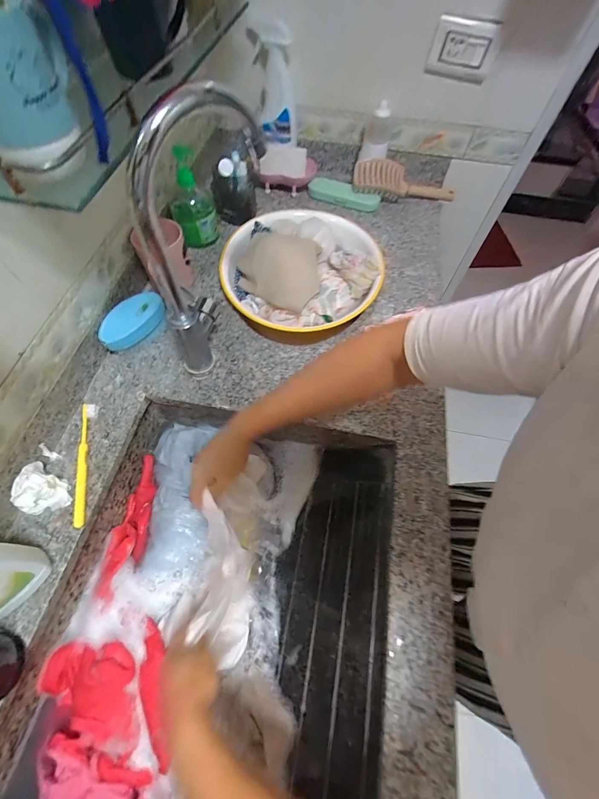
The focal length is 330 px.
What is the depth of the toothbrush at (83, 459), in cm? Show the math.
Edges: (89, 404), (77, 529)
Actual size across the view ≈ 17.6 cm
Size in pixels = √((89 − 77)² + (529 − 404)²) = 126 px
Depth = focal length × actual size ÷ size in pixels = 330 × 17.6 ÷ 126 = 46.1 cm
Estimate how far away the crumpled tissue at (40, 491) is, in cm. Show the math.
Edges: (9, 497), (71, 497)
Actual size across the view ≈ 8.0 cm
Size in pixels = 71 − 9 = 62 px
Depth = focal length × actual size ÷ size in pixels = 330 × 8.0 ÷ 62 = 42.6 cm
